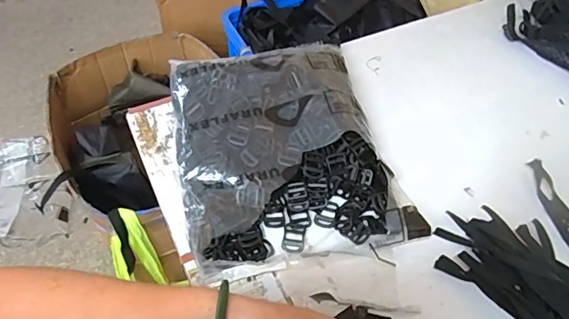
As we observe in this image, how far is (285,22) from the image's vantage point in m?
1.12

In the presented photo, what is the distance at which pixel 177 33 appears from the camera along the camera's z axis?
46.93 inches

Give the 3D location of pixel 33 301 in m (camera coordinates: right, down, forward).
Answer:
(-0.180, 0.102, 0.335)

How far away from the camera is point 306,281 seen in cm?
53.7

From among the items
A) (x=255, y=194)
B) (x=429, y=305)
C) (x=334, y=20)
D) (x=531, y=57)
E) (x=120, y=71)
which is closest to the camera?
(x=429, y=305)

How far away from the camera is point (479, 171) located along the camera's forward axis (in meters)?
0.63

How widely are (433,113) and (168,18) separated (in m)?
0.81

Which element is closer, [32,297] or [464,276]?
[32,297]

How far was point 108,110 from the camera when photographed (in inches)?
48.80

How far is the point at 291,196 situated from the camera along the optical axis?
58.6 centimetres

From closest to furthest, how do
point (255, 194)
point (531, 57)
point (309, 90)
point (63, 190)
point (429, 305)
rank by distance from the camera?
point (429, 305) < point (255, 194) < point (309, 90) < point (531, 57) < point (63, 190)

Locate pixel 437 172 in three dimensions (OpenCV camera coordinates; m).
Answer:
(0.207, 0.018, 0.632)

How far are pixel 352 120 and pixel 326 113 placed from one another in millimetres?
40

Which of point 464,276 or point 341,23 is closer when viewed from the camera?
point 464,276

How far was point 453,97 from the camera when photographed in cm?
72.2

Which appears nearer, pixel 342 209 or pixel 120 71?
pixel 342 209

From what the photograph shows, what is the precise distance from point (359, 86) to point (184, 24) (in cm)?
69.7

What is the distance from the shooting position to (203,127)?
0.61m

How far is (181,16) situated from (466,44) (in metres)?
0.75

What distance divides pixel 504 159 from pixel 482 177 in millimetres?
47

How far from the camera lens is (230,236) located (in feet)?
1.78

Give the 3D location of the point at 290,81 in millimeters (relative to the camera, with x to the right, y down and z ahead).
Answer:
(8, -108, 645)

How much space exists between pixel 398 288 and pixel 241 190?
0.21 meters
